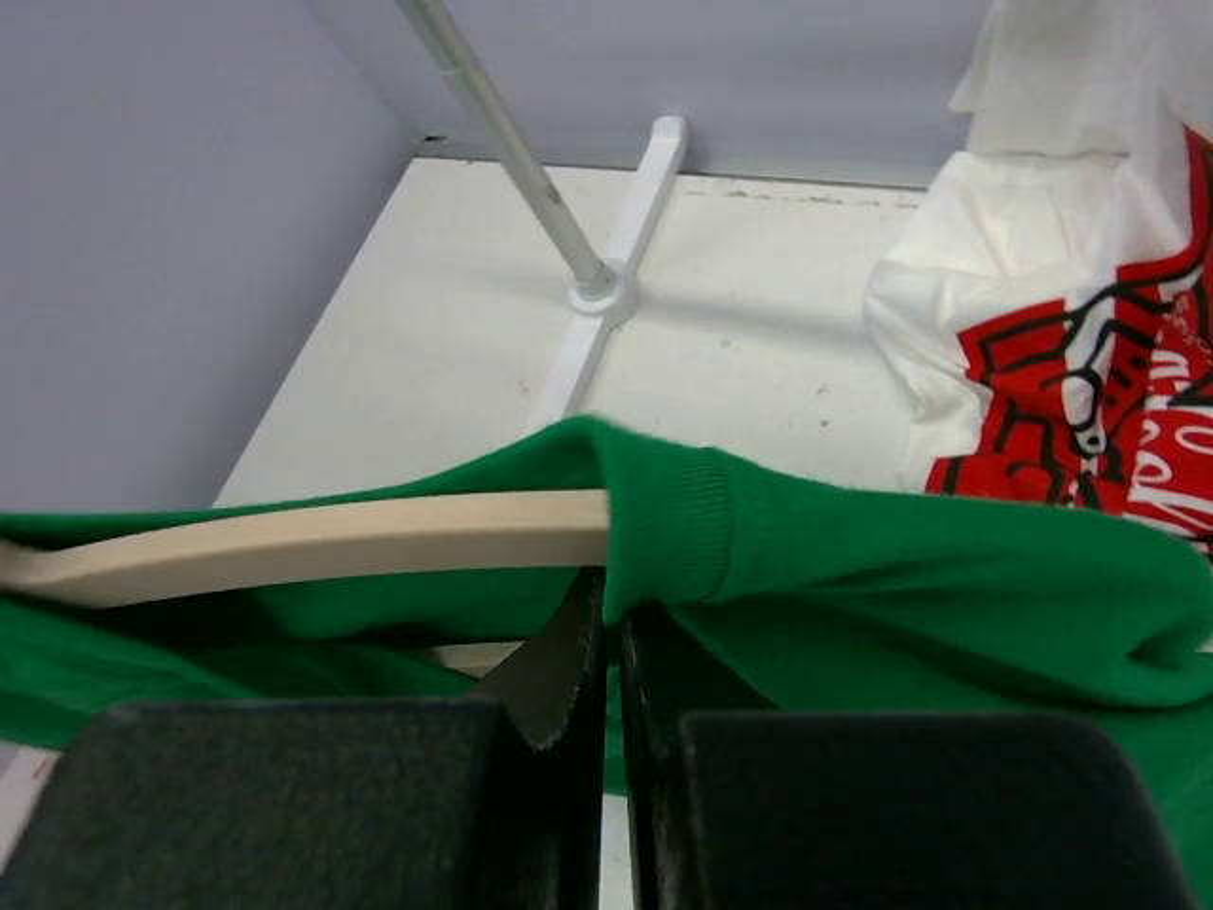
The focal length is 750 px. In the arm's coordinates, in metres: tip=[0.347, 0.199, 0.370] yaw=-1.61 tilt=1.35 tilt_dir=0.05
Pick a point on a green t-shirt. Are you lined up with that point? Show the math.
Green t-shirt: pixel (844, 598)
Going straight down, the gripper lands at: (614, 556)
Offset right in the image ≈ 0.041 m
Offset up in the image ≈ -0.010 m
Image right, in the arm's axes = (cos(yaw), sin(yaw)) = (cos(-1.61), sin(-1.61)) = (-0.039, -0.999)
Image up, in the arm's axes = (-sin(yaw), cos(yaw)) = (0.999, -0.039)
Move = offset right × image right + offset up × image up = 0.041 × (-0.039, -0.999) + (-0.010) × (0.999, -0.039) = (-0.012, -0.041) m
Goal = tip + move = (0.347, 0.199) + (-0.012, -0.041) = (0.335, 0.158) m
Distance to move = √((-0.012)² + (-0.041)²) = 0.043 m
Lined up (within 0.02 m)? 0.043 ≥ 0.02, so no
